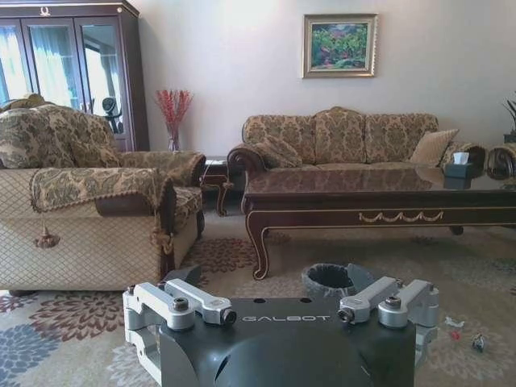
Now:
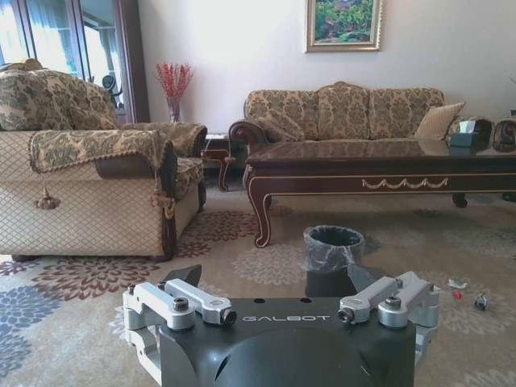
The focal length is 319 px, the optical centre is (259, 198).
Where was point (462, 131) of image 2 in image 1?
[456, 162]
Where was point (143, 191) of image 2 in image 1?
[143, 227]
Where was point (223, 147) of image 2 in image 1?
[222, 173]
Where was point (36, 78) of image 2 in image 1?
[39, 116]
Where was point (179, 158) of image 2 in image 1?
[178, 189]
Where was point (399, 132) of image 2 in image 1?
[395, 156]
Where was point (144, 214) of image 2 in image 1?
[143, 249]
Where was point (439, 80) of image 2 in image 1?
[433, 105]
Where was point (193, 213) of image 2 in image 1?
[192, 241]
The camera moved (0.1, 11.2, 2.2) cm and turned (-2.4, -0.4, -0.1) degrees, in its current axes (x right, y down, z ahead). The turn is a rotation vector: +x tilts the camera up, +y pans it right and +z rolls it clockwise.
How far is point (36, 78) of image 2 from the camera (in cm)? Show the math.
Same point in image 1: (39, 116)
Lens distortion: small
Corrected for the turn = (39, 116) rotated by (2.4, 0.4, 0.1) degrees = (40, 102)
Parallax in y = 102 - 78 = 24 px
Pixels from centre = 102 - 198 = -96 px
Depth = (focal length * move down - pixels from centre * move ahead) / parallax = (319 * 11.2 - (-96) * 2.2) / 24 = (3572.8 - (-211.2)) / 24 = 3784 / 24 = 157.7 cm
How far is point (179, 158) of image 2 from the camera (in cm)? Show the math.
Same point in image 1: (178, 189)
Lens distortion: small
Corrected for the turn = (178, 189) rotated by (2.4, 0.4, 0.1) degrees = (180, 175)
Parallax in y = 175 - 158 = 17 px
Pixels from centre = 175 - 198 = -23 px
Depth = (focal length * move down - pixels from centre * move ahead) / parallax = (319 * 11.2 - (-23) * 2.2) / 17 = (3572.8 - (-50.6)) / 17 = 3623.4 / 17 = 213.1 cm
